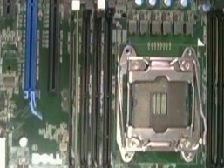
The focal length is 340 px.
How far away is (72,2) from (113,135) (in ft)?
0.407

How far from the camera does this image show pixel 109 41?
12.24 inches

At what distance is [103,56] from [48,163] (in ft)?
0.355

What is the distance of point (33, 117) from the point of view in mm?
304

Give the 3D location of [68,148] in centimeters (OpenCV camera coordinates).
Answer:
(-3.9, 5.7, 31.0)

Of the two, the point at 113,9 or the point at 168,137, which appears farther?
the point at 168,137

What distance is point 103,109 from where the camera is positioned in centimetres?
31.3

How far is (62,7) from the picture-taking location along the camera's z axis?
0.304 metres

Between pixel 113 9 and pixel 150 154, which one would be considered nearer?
pixel 113 9

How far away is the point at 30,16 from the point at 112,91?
0.100 meters

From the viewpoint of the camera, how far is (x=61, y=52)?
1.002ft

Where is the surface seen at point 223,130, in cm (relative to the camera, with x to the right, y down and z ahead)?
(10.0, 4.1, 33.0)

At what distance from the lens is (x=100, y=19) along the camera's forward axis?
0.306 m

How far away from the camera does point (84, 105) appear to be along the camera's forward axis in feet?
1.018

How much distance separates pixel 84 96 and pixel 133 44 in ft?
0.211

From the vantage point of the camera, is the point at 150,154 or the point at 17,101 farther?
the point at 150,154

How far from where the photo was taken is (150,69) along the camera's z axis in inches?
12.27

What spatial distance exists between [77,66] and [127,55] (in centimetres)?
4.7

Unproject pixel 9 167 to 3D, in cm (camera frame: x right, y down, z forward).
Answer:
(-9.2, 7.4, 30.3)

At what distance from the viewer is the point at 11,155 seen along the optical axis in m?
0.303

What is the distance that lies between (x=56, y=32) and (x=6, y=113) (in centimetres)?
8.6
